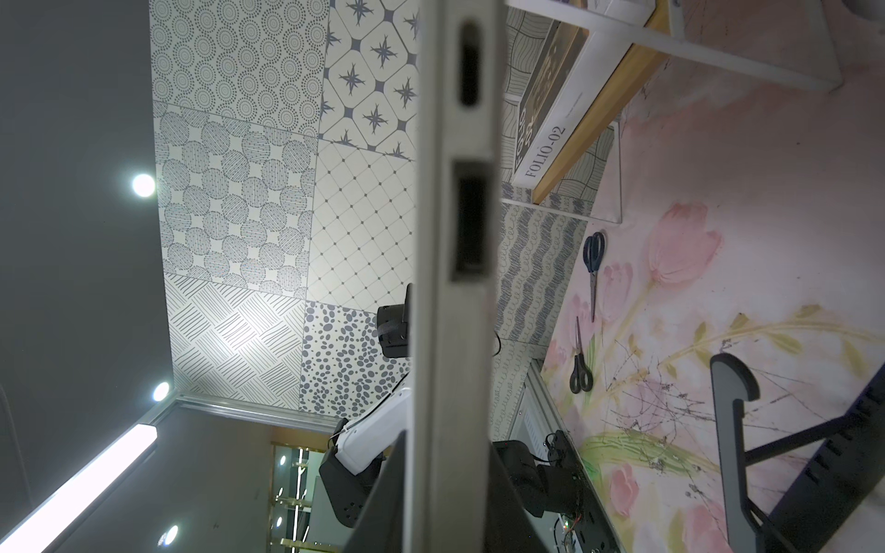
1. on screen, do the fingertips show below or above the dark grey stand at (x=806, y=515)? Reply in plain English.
In the image, the fingertips are above the dark grey stand at (x=806, y=515).
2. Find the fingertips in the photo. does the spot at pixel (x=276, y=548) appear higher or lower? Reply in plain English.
The spot at pixel (x=276, y=548) is lower in the photo.
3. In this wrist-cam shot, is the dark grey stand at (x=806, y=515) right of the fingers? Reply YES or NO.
YES
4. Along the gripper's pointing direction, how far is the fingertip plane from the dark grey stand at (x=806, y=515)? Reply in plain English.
7.7 cm ahead.
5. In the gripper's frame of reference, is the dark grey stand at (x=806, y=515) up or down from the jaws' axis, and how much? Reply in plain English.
Move the gripper 18.1 cm down.
